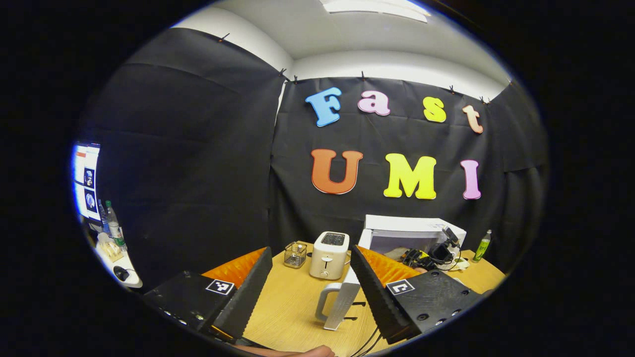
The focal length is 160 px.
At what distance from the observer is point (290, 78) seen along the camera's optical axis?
107.3 cm

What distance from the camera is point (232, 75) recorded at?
61.2cm

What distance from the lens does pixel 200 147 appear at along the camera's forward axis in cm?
57.7

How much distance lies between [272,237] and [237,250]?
262mm

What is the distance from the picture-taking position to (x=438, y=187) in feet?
2.358

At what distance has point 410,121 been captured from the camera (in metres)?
0.804

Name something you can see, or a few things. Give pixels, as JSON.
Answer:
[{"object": "door", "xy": [342, 302]}]

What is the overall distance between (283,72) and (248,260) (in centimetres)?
135.5

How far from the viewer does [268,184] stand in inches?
37.04

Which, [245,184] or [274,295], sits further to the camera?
[245,184]

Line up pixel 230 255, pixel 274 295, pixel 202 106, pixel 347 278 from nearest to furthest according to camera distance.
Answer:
pixel 347 278 → pixel 274 295 → pixel 202 106 → pixel 230 255

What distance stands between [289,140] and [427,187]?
899 millimetres

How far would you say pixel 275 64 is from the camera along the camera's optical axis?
0.997 meters

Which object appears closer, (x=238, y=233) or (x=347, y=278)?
(x=347, y=278)

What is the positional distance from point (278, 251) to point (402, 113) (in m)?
1.301

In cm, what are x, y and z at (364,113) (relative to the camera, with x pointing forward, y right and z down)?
(89.3, 31.1, -48.5)

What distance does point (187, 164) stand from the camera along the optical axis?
0.532 metres

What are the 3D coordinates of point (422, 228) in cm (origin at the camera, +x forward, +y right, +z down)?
(44.1, 37.4, 19.0)
